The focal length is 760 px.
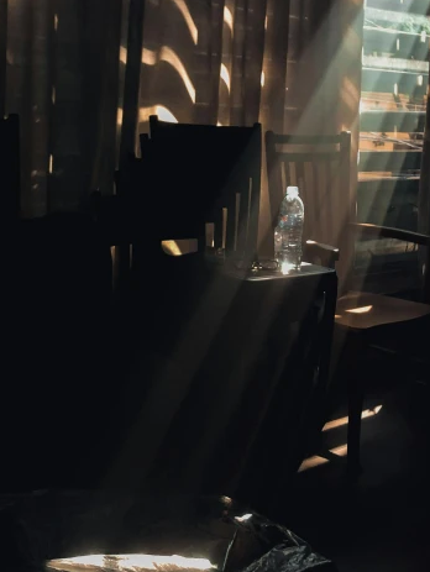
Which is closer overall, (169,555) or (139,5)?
(169,555)

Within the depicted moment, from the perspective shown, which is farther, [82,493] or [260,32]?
[260,32]

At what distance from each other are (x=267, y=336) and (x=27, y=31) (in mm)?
1116

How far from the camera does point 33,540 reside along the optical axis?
1403mm

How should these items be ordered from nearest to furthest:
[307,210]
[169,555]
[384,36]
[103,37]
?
1. [169,555]
2. [103,37]
3. [307,210]
4. [384,36]

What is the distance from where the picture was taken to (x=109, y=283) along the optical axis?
6.96 feet

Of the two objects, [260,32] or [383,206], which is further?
[383,206]

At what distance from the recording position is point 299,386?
2.39 m

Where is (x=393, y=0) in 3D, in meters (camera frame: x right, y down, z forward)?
(0.79, -1.26, 3.30)

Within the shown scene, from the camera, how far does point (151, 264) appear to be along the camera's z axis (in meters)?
2.25

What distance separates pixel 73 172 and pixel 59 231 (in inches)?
15.7

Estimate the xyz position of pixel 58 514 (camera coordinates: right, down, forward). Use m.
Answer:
(-0.30, 0.43, 1.48)

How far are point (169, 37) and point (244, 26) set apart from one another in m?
0.31

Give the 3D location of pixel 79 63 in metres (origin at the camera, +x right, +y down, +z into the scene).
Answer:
(-0.40, -0.67, 2.24)

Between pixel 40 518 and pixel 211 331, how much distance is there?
872mm

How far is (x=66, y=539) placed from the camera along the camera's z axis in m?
1.43

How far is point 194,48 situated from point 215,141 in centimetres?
41

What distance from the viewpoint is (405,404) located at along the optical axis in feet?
10.1

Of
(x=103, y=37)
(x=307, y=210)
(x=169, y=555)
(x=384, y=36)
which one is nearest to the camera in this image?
(x=169, y=555)

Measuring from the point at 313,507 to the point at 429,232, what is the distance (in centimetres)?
163

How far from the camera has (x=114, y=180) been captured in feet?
7.75

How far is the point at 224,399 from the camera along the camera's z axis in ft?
7.76

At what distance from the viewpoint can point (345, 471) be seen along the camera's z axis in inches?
96.3
